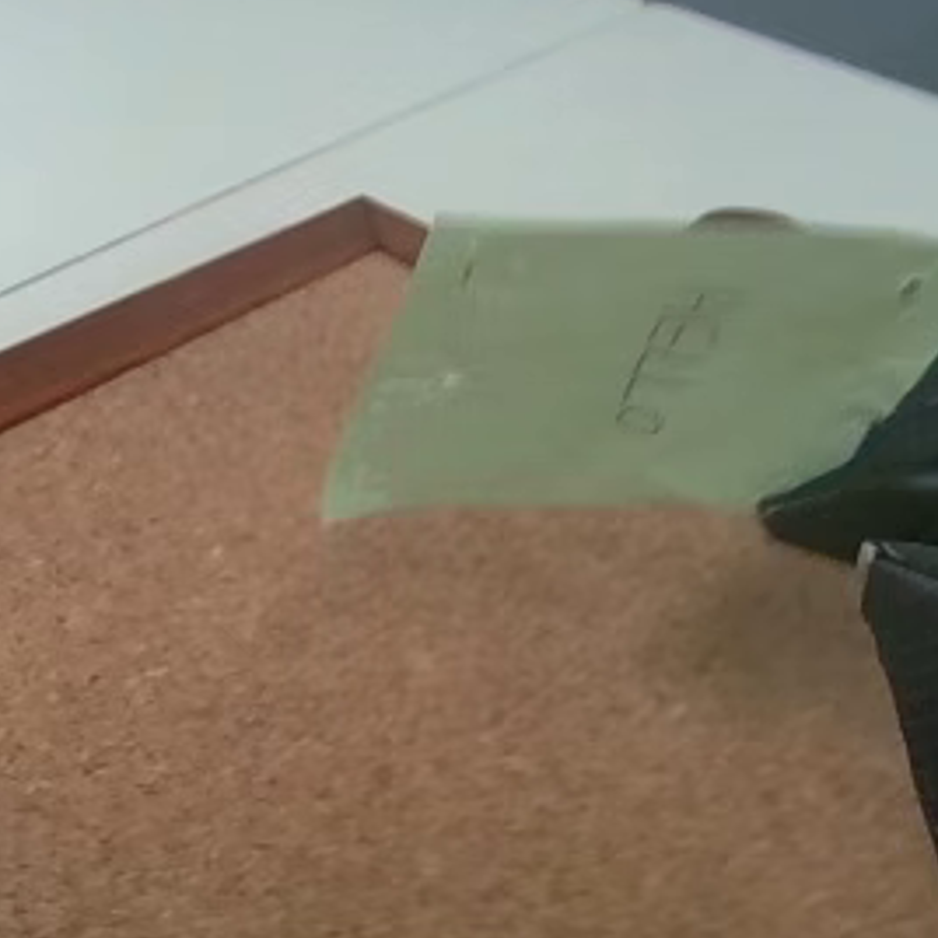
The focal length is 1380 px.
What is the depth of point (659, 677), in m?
0.217
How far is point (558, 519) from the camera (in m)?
0.246
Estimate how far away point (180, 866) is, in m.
0.173
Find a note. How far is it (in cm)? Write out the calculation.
Location: (666, 358)
Opposite edges: (372, 367), (929, 367)
Size in pixels = 929 - 372 = 557 px
Physical size ≈ 7.4 cm
Distance from the camera = focal length · physical size / size in pixels = 1380 · 7.4 / 557 = 18.3 cm
